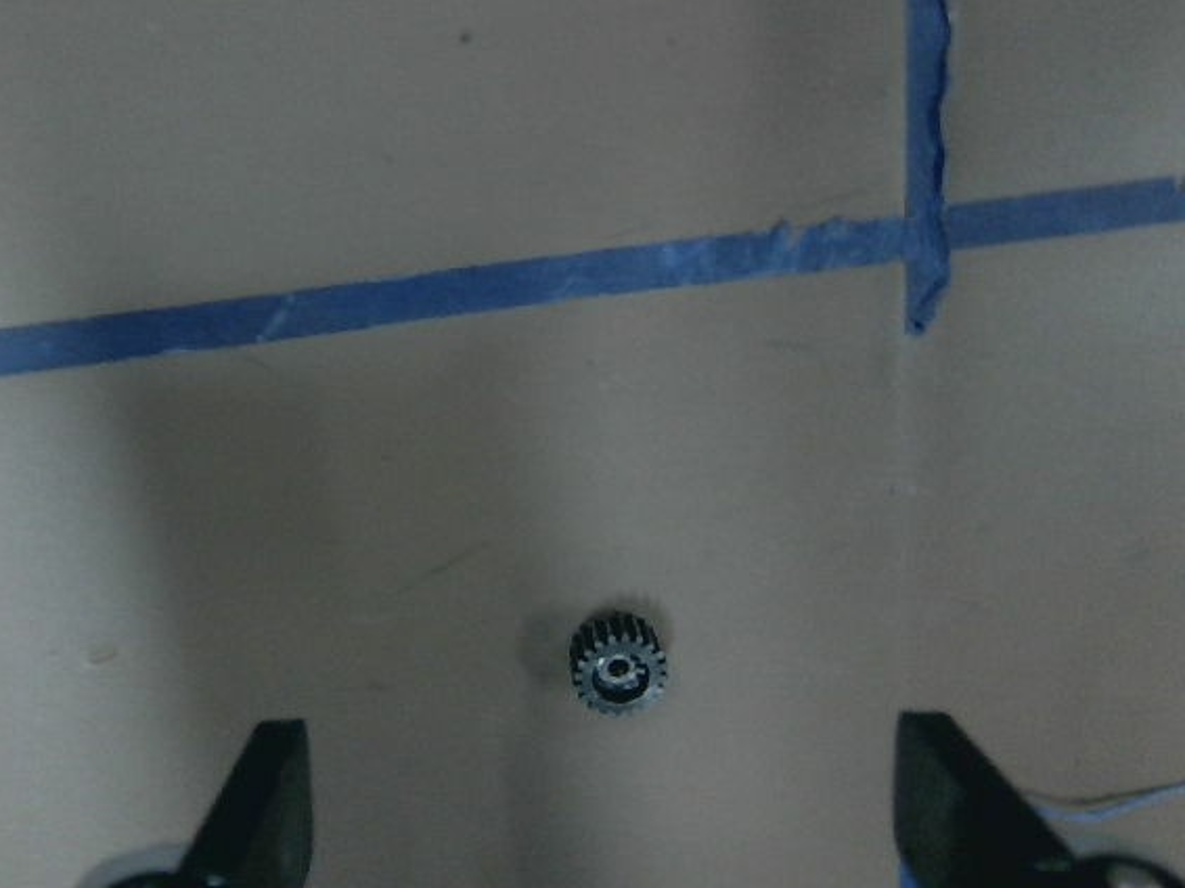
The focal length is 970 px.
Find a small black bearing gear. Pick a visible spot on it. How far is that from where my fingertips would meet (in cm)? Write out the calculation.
Where the fingertips would meet: pixel (595, 737), depth ≈ 16.0 cm
Small black bearing gear: pixel (620, 667), depth ≈ 22.5 cm
Ahead = object depth - fingertip depth = 22.5 - 16.0 = 6.5 cm
Right of the fingertips ≈ 1.1 cm
Down from the fingertips ≈ 0.7 cm
Total distance = √(ahead² + right² + down²) = √(6.5² + 1.1² + 0.7²) = 6.6 cm
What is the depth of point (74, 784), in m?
0.230
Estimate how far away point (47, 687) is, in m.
0.223
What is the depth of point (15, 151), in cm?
19.2
